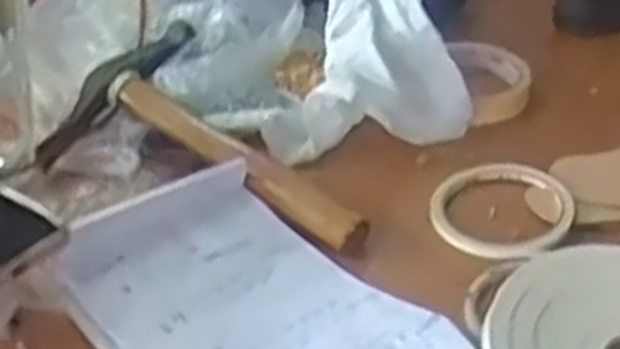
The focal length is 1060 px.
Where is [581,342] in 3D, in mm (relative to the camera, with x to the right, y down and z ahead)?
(144, 89, 556)

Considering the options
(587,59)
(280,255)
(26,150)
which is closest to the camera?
(280,255)

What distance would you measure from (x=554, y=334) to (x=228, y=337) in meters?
0.174

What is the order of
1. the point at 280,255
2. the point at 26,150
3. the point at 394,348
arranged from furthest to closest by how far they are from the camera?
the point at 26,150
the point at 280,255
the point at 394,348

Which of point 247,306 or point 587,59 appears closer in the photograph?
point 247,306

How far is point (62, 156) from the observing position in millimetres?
737

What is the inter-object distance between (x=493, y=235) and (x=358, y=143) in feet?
0.410

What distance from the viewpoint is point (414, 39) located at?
2.389 feet

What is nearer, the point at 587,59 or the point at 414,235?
the point at 414,235

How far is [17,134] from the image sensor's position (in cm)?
71.0

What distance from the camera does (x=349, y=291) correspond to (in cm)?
61.3

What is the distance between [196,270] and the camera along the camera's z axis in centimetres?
61.9

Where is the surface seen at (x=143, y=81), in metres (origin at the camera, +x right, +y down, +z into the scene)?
(-0.114, -0.064, 0.744)

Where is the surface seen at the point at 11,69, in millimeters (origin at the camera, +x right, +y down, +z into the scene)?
(-184, -65, 675)

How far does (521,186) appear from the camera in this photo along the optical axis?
2.281 feet

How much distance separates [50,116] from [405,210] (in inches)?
9.98

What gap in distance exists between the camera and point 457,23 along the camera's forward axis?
0.886 metres

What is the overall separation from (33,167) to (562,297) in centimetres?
35.3

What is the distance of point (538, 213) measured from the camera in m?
0.670

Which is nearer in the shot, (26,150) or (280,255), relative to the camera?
(280,255)

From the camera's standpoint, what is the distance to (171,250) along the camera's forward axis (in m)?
0.627

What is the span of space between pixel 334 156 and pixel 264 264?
0.130 meters

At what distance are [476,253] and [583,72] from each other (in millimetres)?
239
